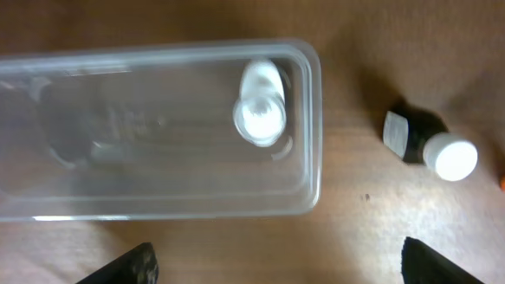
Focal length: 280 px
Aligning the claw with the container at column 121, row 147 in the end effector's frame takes 173 mm left and 56 mm down.
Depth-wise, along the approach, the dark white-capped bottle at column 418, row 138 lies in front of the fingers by 141 mm.
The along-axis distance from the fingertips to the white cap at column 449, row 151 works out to 109 mm.
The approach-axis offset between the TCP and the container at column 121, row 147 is 227 mm.
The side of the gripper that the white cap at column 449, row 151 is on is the right.
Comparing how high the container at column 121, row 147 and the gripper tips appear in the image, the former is higher.
